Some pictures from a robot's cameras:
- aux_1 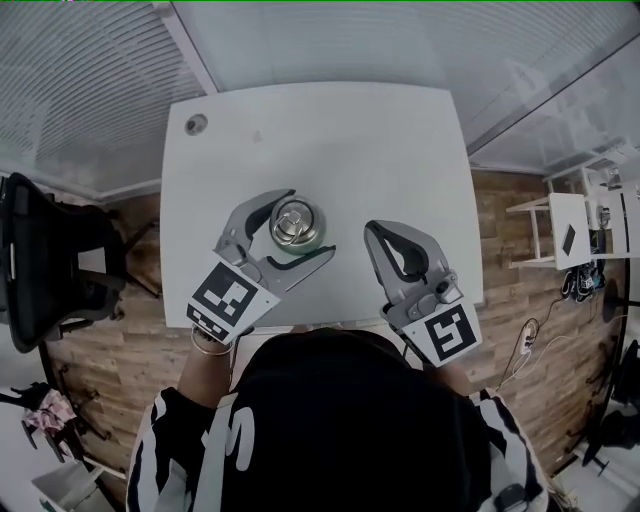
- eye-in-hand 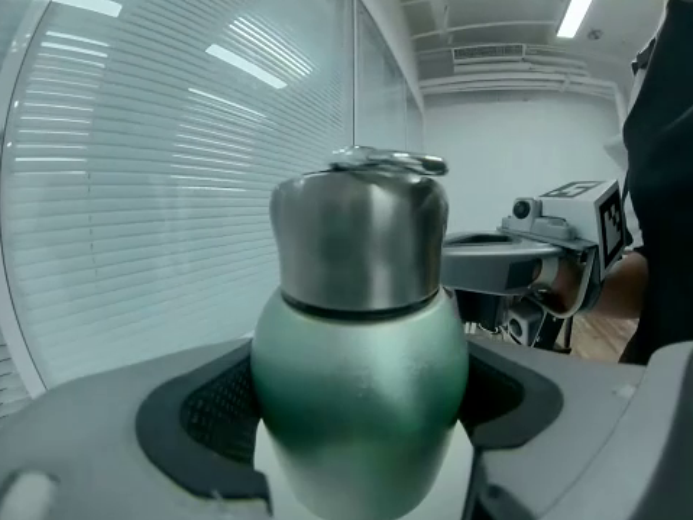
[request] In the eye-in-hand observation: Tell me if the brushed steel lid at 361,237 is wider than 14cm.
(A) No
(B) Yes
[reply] A
